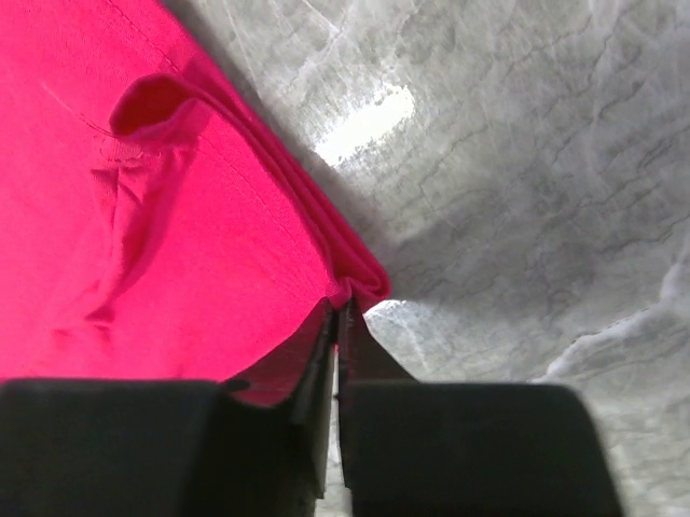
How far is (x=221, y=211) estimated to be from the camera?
0.543ft

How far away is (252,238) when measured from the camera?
0.17 metres

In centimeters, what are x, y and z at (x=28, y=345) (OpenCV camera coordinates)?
(-21.0, 5.7, 27.0)

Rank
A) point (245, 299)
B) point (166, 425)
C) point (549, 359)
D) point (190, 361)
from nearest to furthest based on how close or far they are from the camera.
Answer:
point (166, 425)
point (549, 359)
point (245, 299)
point (190, 361)

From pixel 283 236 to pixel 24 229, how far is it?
153 mm

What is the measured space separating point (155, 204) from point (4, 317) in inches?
7.03

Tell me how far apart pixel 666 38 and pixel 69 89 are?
19.4 centimetres

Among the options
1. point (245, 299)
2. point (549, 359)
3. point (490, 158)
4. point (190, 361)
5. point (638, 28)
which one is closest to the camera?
point (638, 28)

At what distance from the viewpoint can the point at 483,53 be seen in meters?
0.11

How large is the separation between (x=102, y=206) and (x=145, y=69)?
65 mm

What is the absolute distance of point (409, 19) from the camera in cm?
11.0

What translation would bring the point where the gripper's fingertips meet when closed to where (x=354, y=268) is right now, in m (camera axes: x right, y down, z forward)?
(0.005, -0.014, -0.003)

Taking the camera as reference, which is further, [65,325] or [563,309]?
[65,325]

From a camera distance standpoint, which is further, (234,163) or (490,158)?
(234,163)

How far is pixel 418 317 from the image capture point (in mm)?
150

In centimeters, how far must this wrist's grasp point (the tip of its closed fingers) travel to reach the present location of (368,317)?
1.5

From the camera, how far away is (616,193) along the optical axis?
110mm

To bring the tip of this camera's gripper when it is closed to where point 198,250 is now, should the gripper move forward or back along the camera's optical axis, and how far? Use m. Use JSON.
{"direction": "forward", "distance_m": 0.032}

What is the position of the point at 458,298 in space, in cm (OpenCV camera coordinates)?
(3.5, 1.4, 14.1)

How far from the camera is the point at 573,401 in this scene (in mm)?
34

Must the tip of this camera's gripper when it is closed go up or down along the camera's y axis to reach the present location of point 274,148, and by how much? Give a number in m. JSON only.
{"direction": "up", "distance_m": 0.054}

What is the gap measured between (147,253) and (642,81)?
0.19 meters

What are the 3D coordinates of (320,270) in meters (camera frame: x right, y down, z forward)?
(-0.012, 0.005, 0.151)

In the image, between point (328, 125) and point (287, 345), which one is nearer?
point (287, 345)

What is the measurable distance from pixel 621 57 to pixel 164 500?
0.12 metres

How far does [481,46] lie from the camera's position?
0.11m

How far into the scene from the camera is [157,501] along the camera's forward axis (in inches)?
1.12
